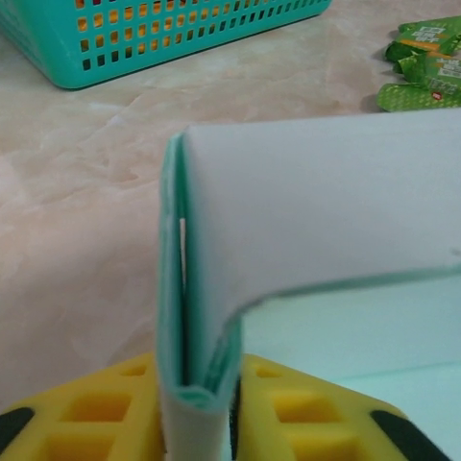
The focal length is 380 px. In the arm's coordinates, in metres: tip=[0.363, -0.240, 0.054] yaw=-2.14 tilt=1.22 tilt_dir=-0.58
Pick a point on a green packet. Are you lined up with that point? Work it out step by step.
Green packet: pixel (447, 36)
Spot straight below the gripper: (201, 371)
Offset right in the image ≈ 0.192 m
Offset up in the image ≈ 0.274 m
Image right, in the arm's axes = (cos(yaw), sin(yaw)) = (cos(-2.14), sin(-2.14)) = (-0.539, -0.842)
Image up, in the arm's axes = (-sin(yaw), cos(yaw)) = (0.842, -0.539)
Move = offset right × image right + offset up × image up = 0.192 × (-0.539, -0.842) + 0.274 × (0.842, -0.539) = (0.127, -0.309) m
Target = tip + move = (0.363, -0.240) + (0.127, -0.309) = (0.490, -0.549) m
Length of the move = √(0.127² + (-0.309)²) = 0.334 m
Lined up (within 0.02 m)? 0.334 ≥ 0.02, so no
